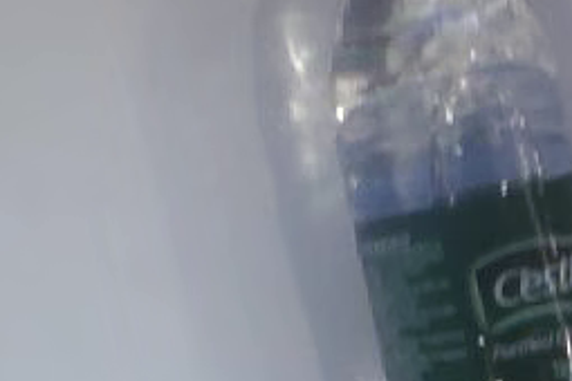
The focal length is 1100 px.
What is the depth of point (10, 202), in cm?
31.9
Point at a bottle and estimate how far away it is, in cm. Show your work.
Pixel: (501, 346)
Opposite edges: (348, 193), (569, 140)
Span in pixels = sqrt((569 - 348)**2 + (193 - 140)**2) = 227 px
Actual span ~ 5.5 cm
Depth = focal length * actual span / span in pixels = 1100 * 5.5 / 227 = 26.7 cm
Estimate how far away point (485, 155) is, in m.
0.262
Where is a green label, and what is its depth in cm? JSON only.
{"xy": [490, 299], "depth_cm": 26.3}
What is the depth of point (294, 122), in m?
0.315
